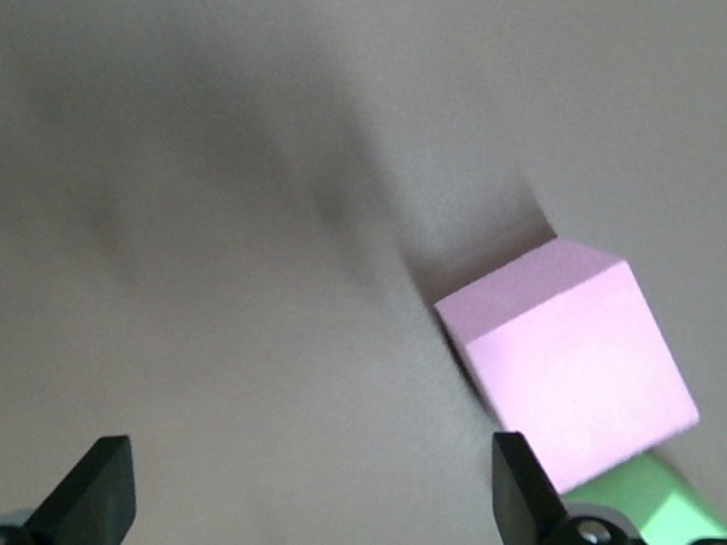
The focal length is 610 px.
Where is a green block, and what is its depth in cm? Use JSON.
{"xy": [675, 507], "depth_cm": 20.3}
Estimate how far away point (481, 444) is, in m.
0.262
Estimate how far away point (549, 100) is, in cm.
25.1
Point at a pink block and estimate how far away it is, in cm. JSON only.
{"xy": [571, 358], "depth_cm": 19.7}
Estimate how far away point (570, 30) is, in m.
0.249
